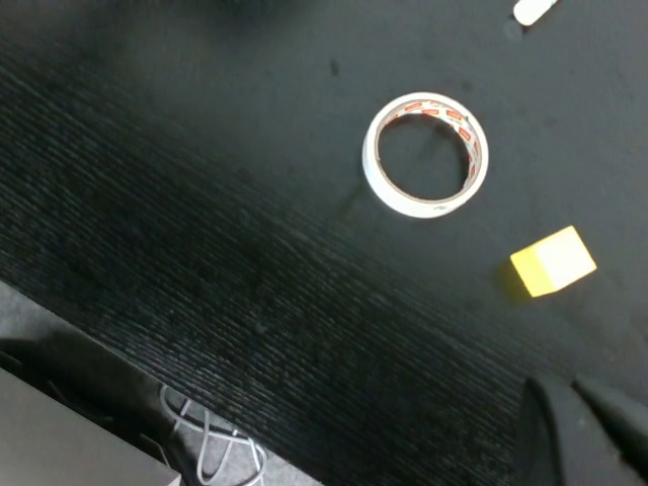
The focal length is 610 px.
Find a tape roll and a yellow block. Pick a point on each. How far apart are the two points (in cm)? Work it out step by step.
Tape roll: pixel (377, 167), depth ≈ 44.7 cm
Yellow block: pixel (554, 259), depth ≈ 43.9 cm
Gap across the image ≈ 14.2 cm
Depth gap = 44.7 − 43.9 = 0.8 cm
Distance = √(gap across the image² + depth gap²) = √(14.2² + 0.8²) = 14.2 cm
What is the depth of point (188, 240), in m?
0.43
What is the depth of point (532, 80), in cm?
50.8
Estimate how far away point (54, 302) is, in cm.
40.8
